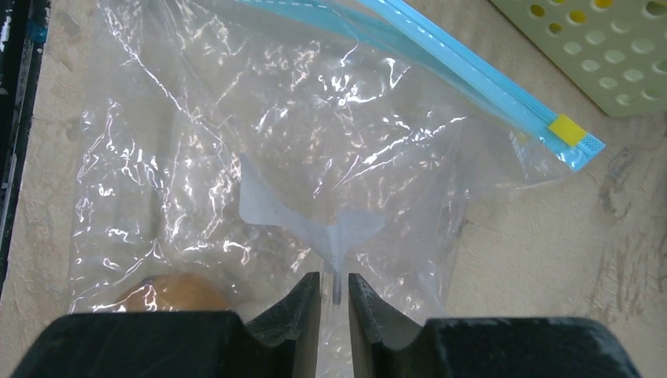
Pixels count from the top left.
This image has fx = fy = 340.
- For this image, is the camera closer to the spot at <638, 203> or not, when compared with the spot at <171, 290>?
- Nope
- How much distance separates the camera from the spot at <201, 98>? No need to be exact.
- 19 cm
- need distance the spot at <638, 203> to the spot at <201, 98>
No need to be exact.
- 29 cm
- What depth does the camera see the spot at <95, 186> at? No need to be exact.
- 19 cm
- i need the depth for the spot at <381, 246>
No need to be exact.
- 21 cm
